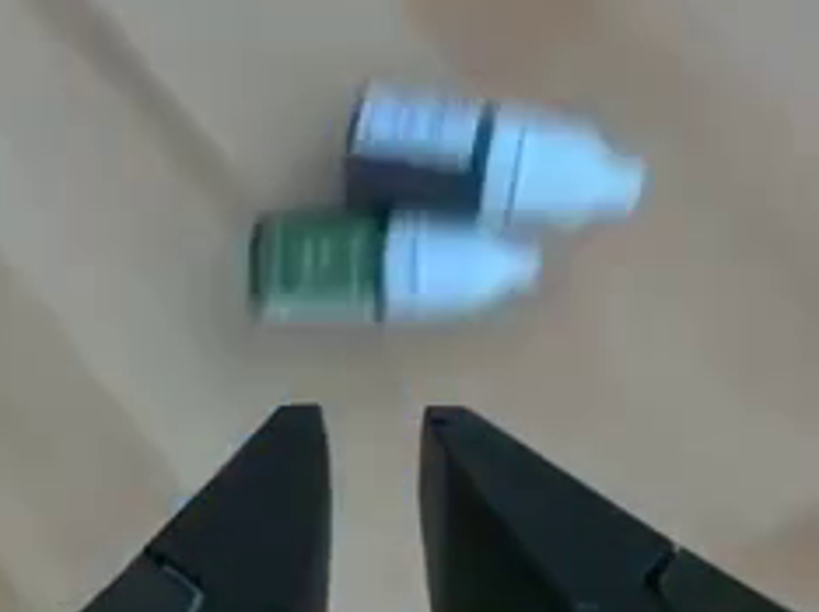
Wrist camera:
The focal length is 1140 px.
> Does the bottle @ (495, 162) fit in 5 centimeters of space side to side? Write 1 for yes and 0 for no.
1
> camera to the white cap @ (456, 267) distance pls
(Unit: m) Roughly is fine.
0.19 meters.
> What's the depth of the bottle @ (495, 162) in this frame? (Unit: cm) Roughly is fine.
18 centimeters.
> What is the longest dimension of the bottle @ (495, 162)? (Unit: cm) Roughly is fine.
5 centimeters.
